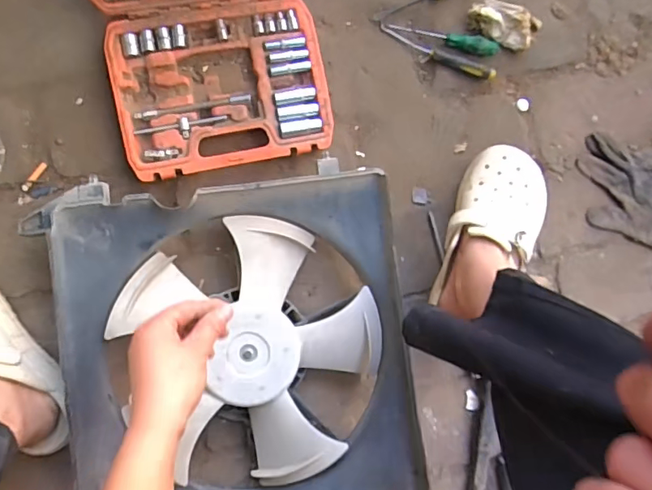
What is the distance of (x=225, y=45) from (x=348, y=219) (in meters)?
0.264

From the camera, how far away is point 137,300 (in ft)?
1.882

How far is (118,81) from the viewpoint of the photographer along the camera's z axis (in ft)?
1.984

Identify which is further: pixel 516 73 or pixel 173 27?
pixel 516 73

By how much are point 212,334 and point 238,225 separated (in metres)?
0.170

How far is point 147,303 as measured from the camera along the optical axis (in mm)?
575

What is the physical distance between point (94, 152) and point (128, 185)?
0.185ft

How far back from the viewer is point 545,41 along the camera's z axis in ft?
2.311

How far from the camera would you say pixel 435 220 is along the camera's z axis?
0.670 meters

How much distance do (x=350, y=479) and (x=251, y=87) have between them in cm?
48.0

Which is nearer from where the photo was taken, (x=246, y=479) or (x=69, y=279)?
(x=69, y=279)

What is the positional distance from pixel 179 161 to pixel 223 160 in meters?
0.052

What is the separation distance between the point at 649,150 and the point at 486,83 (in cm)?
25.1

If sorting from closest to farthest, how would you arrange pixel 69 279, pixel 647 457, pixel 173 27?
pixel 647 457 → pixel 69 279 → pixel 173 27

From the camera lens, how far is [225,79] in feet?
2.061

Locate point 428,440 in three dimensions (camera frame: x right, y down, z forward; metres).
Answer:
(0.133, 0.255, 0.662)

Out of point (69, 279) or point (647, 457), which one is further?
point (69, 279)

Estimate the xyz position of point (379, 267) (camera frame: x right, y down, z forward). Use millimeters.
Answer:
(62, 26, 593)

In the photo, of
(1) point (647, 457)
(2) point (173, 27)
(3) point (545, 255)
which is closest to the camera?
(1) point (647, 457)

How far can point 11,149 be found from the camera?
0.606 meters

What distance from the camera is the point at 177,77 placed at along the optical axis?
24.33 inches

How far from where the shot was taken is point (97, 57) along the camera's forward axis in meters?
0.624

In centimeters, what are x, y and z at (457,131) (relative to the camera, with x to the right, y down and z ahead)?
(17.6, -15.2, 67.9)
